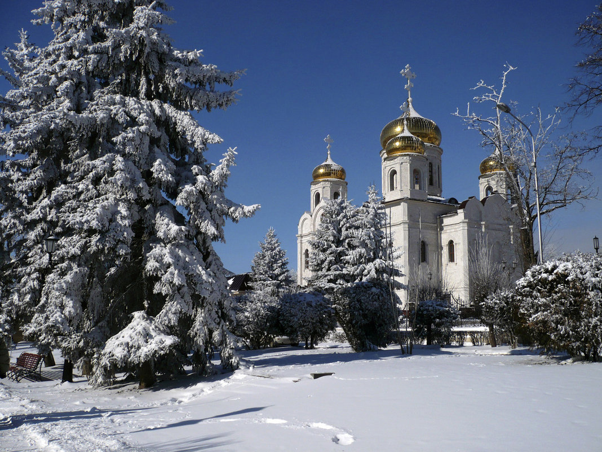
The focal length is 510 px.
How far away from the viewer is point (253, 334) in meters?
23.3

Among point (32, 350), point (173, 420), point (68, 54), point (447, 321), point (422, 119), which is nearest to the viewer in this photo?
point (173, 420)

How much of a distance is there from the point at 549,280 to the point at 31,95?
1548 cm

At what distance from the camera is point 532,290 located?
525 inches

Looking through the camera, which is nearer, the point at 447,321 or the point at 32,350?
the point at 447,321

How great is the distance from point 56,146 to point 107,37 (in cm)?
366

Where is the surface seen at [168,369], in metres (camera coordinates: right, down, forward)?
(-3.44, 3.71, 13.16)

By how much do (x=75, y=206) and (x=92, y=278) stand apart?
2135 millimetres

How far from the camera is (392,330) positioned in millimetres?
22047

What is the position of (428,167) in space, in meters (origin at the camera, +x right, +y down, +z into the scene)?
(12.43, -5.73, 49.66)

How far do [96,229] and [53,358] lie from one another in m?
9.28

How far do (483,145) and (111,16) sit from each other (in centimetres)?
1564

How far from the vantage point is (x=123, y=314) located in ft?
42.9

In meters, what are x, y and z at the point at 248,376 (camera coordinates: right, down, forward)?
(-1.21, 3.47, 11.70)

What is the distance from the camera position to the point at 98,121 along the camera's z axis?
42.2 feet

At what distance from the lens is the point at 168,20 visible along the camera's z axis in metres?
14.5

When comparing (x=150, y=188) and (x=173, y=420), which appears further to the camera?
(x=150, y=188)

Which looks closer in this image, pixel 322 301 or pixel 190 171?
pixel 190 171

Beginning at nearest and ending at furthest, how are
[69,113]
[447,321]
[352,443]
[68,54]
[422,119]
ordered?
[352,443] < [69,113] < [68,54] < [447,321] < [422,119]

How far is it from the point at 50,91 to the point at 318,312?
12.9m

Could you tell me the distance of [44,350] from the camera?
14352 millimetres

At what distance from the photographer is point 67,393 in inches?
492

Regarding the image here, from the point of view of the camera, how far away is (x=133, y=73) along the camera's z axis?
1420 centimetres
